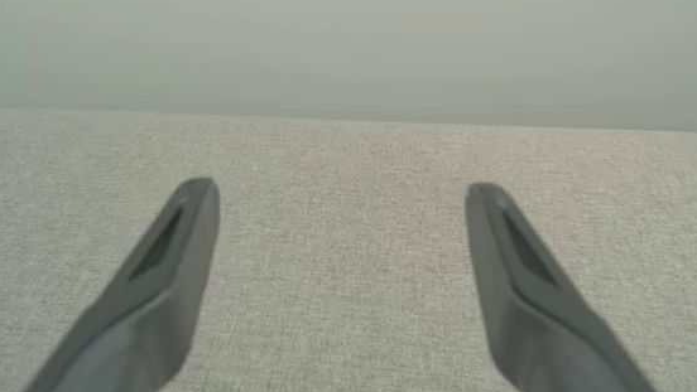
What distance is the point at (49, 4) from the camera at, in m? 0.678
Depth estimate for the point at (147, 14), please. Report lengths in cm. 66.6
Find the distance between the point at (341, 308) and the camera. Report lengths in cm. 30.5
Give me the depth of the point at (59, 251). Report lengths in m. 0.335
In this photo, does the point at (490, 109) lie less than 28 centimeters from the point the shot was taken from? No.
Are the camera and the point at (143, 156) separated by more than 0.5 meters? No.
